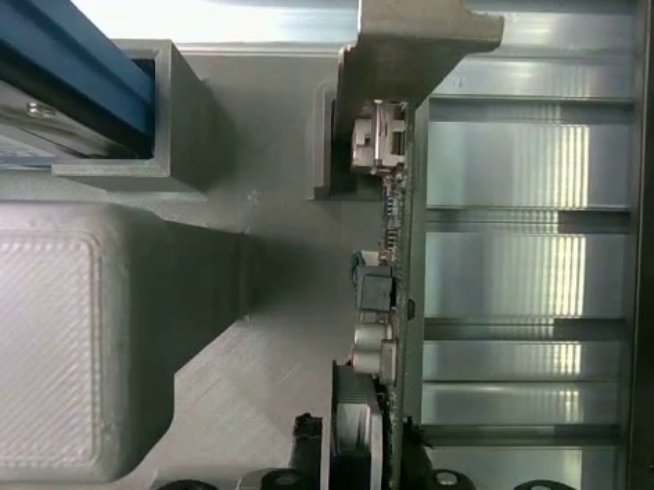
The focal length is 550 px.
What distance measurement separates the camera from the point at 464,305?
0.199m

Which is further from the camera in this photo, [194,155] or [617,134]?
[617,134]

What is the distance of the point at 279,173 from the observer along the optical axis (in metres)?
0.193

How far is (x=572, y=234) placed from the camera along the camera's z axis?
0.650 ft

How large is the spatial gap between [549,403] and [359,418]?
4.33 inches

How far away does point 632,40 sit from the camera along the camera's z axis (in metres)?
0.196

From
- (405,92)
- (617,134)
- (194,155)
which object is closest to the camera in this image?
(405,92)

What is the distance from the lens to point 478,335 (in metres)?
0.199

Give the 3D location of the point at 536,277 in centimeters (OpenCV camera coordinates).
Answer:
(7.7, 1.2, 19.9)

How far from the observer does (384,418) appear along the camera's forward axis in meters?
0.123

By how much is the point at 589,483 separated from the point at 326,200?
14.4 centimetres

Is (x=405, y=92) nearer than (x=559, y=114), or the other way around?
(x=405, y=92)

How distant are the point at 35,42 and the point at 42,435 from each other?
7.3 cm

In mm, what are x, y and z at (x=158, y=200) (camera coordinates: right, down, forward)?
(-58, -15, 190)

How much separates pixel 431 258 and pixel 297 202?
0.173 ft

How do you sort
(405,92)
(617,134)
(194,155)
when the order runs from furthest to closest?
(617,134), (194,155), (405,92)

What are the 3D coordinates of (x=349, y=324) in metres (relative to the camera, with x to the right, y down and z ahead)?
(0.008, 0.029, 0.194)

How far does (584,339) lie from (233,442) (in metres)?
0.134

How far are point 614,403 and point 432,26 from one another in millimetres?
179

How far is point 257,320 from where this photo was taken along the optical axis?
19.4 centimetres

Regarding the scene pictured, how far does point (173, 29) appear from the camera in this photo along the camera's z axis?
0.199 meters

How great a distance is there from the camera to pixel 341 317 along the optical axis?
0.194 metres
